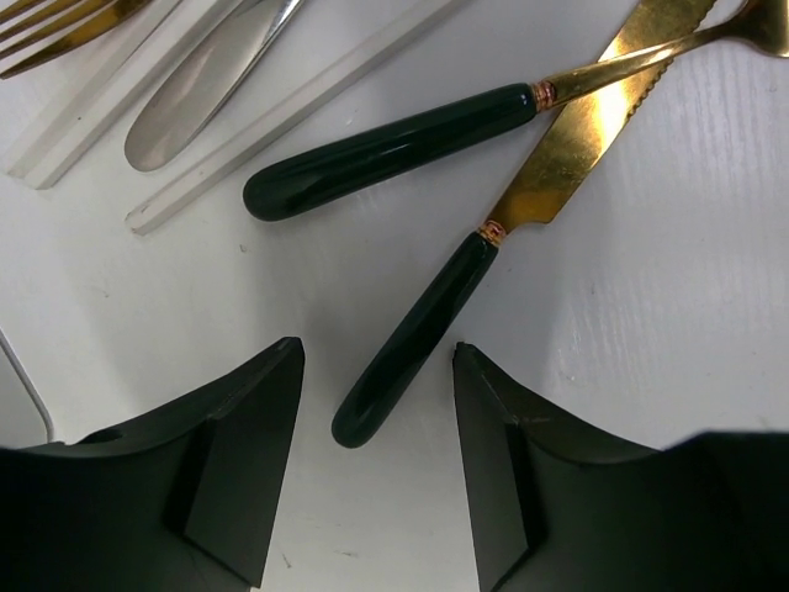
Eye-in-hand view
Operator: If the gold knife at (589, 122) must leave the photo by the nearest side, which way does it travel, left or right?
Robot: right
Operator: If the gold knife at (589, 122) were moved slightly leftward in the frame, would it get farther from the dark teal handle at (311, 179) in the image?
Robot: no
